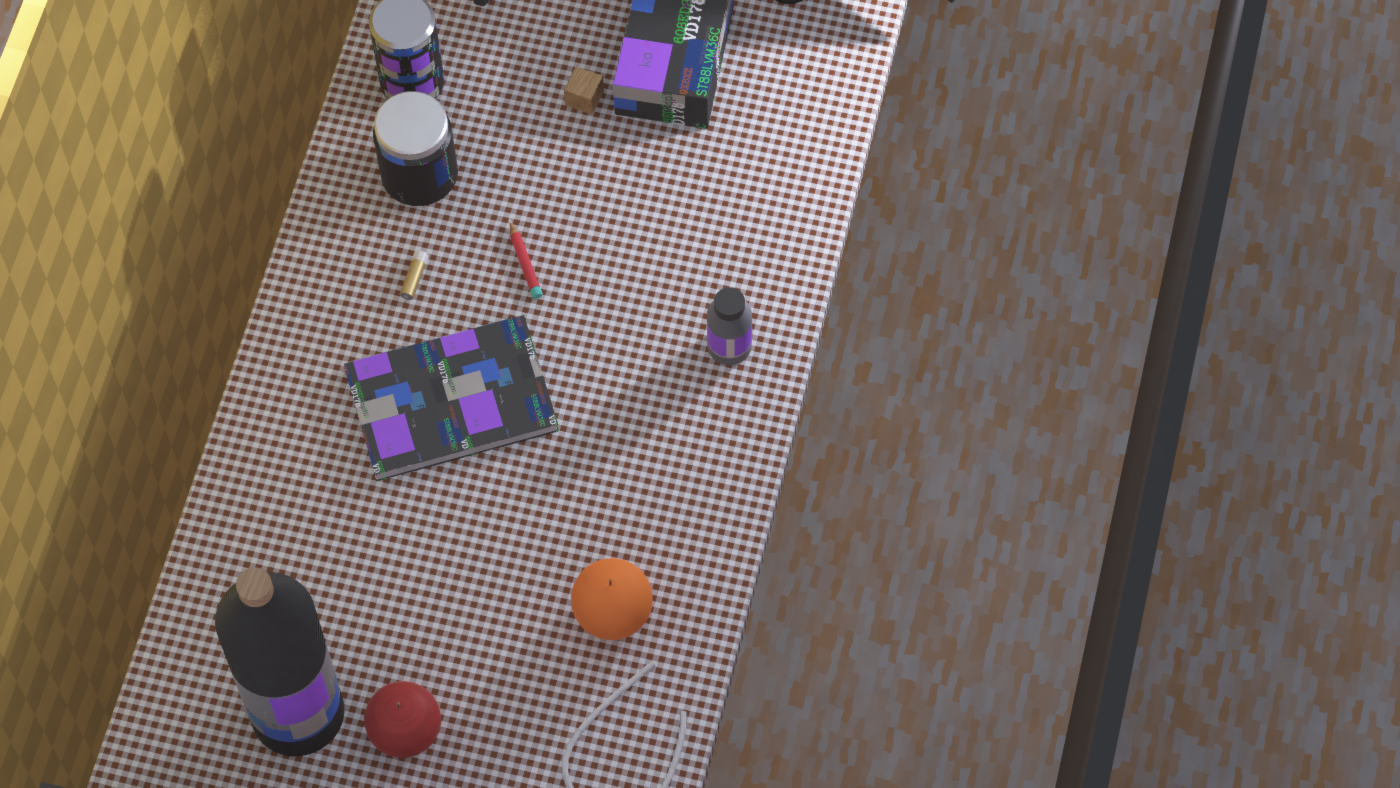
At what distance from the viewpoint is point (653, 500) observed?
10.342ft

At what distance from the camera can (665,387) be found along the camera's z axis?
320.5 centimetres

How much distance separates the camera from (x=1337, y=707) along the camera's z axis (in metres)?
3.88

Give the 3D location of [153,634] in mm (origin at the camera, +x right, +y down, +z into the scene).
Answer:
(-517, 228, 3096)

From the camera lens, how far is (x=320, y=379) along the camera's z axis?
3.21 metres

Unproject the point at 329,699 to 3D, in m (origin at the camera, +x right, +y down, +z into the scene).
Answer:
(-0.337, 0.278, 2.979)

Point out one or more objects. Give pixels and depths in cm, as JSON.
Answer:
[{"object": "pen", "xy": [525, 262], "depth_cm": 325.5}]

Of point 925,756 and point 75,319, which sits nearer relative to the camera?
point 75,319

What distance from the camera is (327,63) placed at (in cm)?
388.5

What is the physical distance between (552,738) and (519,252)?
51.1 cm

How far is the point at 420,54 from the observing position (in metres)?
3.26

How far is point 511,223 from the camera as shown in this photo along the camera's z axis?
327.9cm

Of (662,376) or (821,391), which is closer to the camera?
(662,376)

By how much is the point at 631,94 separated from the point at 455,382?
0.35 meters

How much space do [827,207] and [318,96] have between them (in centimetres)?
84.0

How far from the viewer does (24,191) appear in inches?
114.80

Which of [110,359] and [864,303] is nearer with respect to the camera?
[110,359]

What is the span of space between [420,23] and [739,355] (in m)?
0.46
